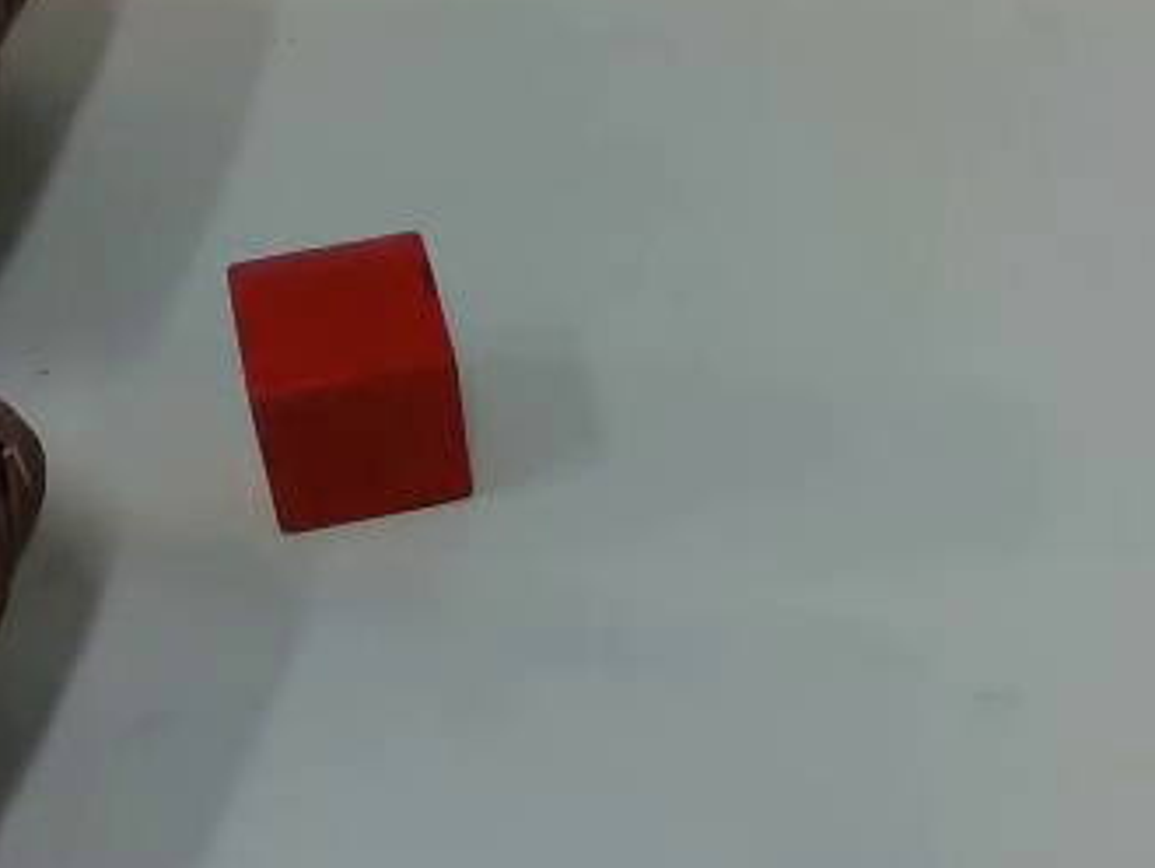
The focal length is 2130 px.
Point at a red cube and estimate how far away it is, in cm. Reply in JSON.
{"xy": [344, 383], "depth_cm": 49.6}
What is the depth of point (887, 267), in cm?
58.1
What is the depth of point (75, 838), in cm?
47.2
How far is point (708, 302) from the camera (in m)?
0.575
